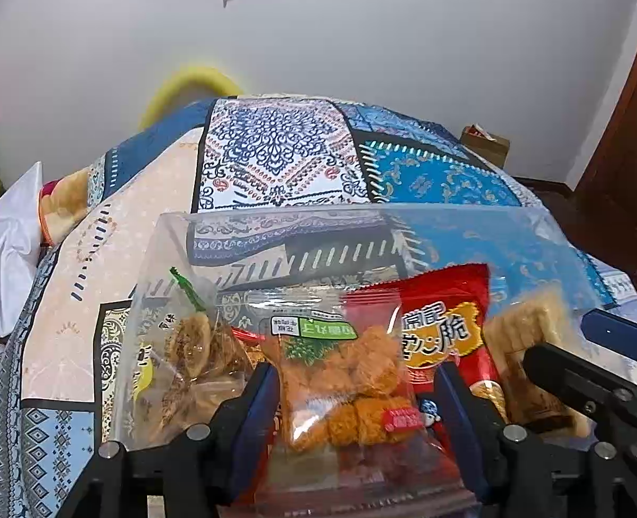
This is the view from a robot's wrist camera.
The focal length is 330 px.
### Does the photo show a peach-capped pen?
nope

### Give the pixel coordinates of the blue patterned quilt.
(279,156)

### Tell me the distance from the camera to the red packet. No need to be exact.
The camera depth at the red packet is 16 centimeters.

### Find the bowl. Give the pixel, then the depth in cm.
The camera can't see the bowl from here.

